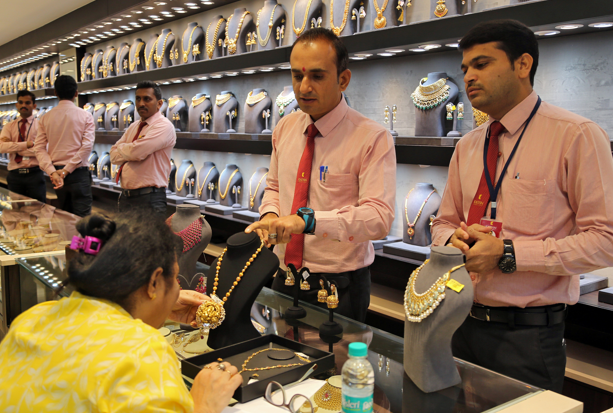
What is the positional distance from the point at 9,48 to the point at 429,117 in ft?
31.8

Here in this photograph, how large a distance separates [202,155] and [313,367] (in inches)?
182

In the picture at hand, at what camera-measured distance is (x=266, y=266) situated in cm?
144

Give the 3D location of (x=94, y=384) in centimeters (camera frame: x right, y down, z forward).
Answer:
(-32, 27, 77)

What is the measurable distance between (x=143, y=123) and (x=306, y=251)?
2733 millimetres

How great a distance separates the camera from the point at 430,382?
1.14 meters

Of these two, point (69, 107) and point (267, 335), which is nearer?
point (267, 335)

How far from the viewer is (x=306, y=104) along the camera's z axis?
179 centimetres

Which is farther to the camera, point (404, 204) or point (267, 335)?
point (404, 204)

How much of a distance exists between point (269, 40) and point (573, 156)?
302cm

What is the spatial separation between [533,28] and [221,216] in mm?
2819

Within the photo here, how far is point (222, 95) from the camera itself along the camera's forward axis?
461 cm

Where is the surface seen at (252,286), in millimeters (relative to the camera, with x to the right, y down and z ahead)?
(-149, 220, 1417)

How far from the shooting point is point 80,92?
7164mm

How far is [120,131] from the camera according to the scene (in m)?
6.14

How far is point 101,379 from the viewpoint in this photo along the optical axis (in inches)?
30.0

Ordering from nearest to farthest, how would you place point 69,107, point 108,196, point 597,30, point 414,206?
point 597,30
point 414,206
point 69,107
point 108,196

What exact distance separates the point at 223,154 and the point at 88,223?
436 cm

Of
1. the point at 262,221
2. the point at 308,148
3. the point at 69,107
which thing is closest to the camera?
the point at 262,221

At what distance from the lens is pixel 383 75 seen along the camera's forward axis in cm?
341

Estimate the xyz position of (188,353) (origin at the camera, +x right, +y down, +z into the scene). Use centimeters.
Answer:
(-31, 39, 136)

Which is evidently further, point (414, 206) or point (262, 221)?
point (414, 206)

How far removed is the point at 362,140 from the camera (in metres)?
1.79
